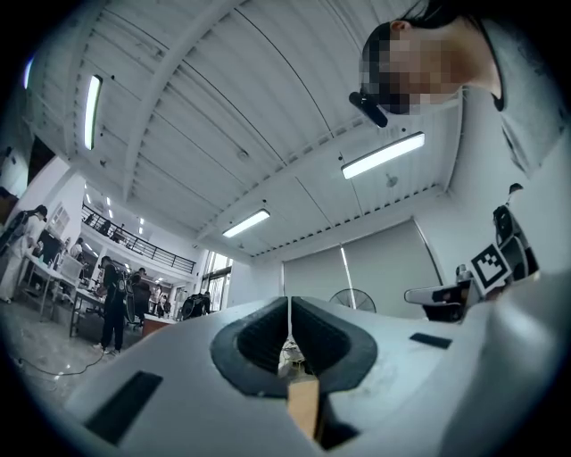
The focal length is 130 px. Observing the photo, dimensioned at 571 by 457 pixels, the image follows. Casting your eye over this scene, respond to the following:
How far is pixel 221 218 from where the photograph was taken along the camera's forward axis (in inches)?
98.20

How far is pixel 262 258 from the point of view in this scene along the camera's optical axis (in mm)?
4048

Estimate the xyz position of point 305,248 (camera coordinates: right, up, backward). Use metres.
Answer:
(0.466, -0.487, -3.395)

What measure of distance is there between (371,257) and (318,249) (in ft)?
4.18

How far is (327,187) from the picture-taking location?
2.12 metres

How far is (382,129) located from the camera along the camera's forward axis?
1138 millimetres

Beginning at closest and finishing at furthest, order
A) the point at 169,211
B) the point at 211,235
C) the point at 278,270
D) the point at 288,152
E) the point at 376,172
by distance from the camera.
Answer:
the point at 288,152, the point at 376,172, the point at 169,211, the point at 211,235, the point at 278,270

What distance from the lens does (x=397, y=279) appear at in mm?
2121

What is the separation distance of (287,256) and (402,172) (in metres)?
3.25

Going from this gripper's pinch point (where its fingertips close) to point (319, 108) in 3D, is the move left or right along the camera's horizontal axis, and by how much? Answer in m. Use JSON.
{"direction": "right", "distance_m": 0.348}

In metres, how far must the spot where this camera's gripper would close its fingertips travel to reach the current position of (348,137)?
1.81

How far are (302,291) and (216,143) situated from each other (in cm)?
340.0

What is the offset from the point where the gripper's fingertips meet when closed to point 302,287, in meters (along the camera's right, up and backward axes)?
(0.379, -1.404, -3.078)

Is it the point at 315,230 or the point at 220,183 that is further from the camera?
the point at 315,230

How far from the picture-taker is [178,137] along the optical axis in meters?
1.26

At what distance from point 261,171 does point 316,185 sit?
2.866ft

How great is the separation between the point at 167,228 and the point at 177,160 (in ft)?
5.77

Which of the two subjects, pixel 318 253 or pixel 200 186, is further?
pixel 318 253

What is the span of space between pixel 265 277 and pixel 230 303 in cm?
173.7

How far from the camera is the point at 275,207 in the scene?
8.087ft

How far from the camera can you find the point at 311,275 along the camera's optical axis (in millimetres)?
3210

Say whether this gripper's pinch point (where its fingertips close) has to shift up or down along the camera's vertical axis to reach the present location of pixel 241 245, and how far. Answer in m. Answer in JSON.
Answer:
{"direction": "down", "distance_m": 0.294}

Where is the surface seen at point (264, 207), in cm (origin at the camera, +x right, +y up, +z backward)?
(-42.4, 41.0, -245.4)

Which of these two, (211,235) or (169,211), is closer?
(169,211)

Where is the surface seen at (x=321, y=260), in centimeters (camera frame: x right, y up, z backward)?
(85.3, -76.4, -324.5)

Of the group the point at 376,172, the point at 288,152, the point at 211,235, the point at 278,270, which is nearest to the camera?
the point at 288,152

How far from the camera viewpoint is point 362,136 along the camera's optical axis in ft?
4.13
